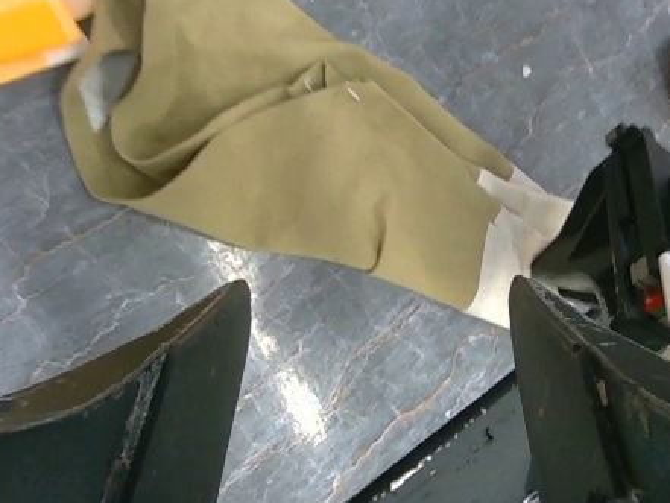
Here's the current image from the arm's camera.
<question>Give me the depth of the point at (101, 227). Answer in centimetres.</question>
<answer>22.8 cm</answer>
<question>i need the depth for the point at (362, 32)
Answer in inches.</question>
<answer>10.9 in</answer>
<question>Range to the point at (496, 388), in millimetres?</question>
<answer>324 mm</answer>
